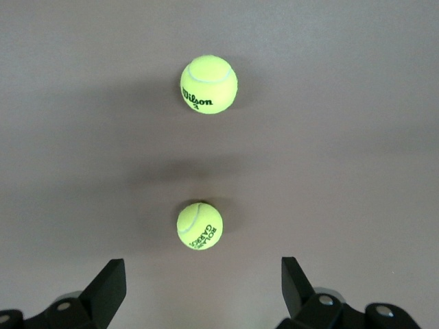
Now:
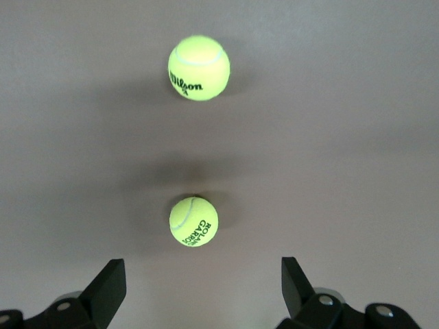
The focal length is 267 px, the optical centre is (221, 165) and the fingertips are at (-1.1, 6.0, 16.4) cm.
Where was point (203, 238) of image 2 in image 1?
[209, 241]
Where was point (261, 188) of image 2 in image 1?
[264, 194]
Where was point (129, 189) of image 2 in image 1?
[137, 193]
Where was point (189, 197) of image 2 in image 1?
[196, 203]
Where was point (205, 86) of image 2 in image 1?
[215, 101]
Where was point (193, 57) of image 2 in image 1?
[204, 76]
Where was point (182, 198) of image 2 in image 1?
[189, 203]
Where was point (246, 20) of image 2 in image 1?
[253, 41]
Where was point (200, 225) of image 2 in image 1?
[206, 229]
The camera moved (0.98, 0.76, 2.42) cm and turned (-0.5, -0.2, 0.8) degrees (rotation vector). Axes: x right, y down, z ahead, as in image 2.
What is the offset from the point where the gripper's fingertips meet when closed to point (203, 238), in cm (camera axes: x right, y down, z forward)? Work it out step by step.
Match in image 1: (209, 241)
Lens distortion: small
With the camera's turn undone = (209, 241) rotated by (0.5, 0.2, -0.8) degrees = (211, 239)
Shift in x = 211 - 203 = 8 px, too small to triangulate
Estimated depth ≈ 34.6 cm
Right of the camera = (x - centre x) × depth / focal length = (203 - 221) × 34.6 / 267 = -2.3 cm
Down from the camera = (y - centre y) × depth / focal length = (238 - 165) × 34.6 / 267 = 9.5 cm
From the fingertips = (right, down, depth) - fingertips = (-2.3, 9.5, 34.6) - (-1.1, 6.0, 16.4) = (-1.2, 3.5, 18.2) cm
Is that point where the fingertips would close? no
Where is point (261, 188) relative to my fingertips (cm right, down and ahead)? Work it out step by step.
Match in image 1: (264, 194)
Lens distortion: small
With the camera's turn undone = (264, 194) rotated by (0.5, 0.2, -0.8) degrees = (265, 191)
Shift in x = 265 - 261 = 4 px, too small to triangulate
Estimated depth ≈ 38.5 cm
Right of the camera = (x - centre x) × depth / focal length = (261 - 221) × 38.5 / 267 = 5.8 cm
Down from the camera = (y - centre y) × depth / focal length = (188 - 165) × 38.5 / 267 = 3.3 cm
From the fingertips = (right, down, depth) - fingertips = (5.8, 3.3, 38.5) - (-1.1, 6.0, 16.4) = (6.9, -2.7, 22.1) cm
Is that point where the fingertips would close? no
